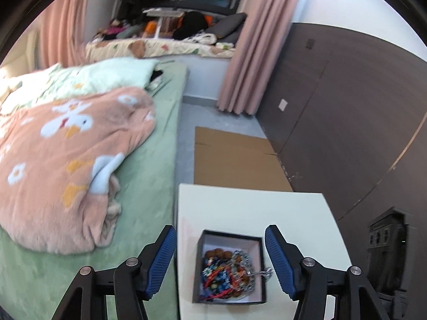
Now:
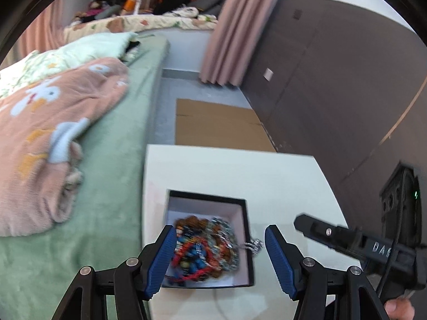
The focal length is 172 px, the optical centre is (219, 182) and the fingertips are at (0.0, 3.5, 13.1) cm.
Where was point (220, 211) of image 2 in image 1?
[241, 246]
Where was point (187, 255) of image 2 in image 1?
[216, 279]
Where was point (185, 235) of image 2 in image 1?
[215, 264]
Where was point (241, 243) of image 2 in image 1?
[257, 271]
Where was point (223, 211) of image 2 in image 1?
[244, 246]
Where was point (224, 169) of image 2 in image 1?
[245, 208]
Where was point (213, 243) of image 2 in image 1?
[235, 270]
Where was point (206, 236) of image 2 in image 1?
[230, 265]
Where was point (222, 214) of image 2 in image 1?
[243, 248]
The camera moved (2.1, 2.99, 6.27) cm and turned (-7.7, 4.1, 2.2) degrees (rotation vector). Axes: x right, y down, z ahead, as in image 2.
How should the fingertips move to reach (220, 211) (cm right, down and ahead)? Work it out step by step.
Same point in image 1: (241, 246)
Lens distortion: too large to triangulate
Depth by eye ≈ 25.1 cm
Right of the camera = (x - centre x) × depth / focal length = (220 - 219) × 25.1 / 172 = 0.1 cm
Down from the camera = (y - centre y) × depth / focal length = (211 - 182) × 25.1 / 172 = 4.2 cm
Offset = (right, down, depth) - fingertips = (0.1, 4.2, 25.1) - (0.0, 3.5, 13.1) = (0.1, 0.7, 12.0) cm
Between the fingers? no
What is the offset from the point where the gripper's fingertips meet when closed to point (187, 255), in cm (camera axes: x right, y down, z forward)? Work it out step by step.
Same point in image 1: (216, 279)
Lens distortion: too large to triangulate
Depth by eye ≈ 19.2 cm
Right of the camera ≈ -3.8 cm
Down from the camera ≈ 8.7 cm
Offset = (right, down, depth) - fingertips = (-3.8, 8.7, 19.2) - (0.0, 3.5, 13.1) = (-3.8, 5.2, 6.1) cm
Between the fingers? no
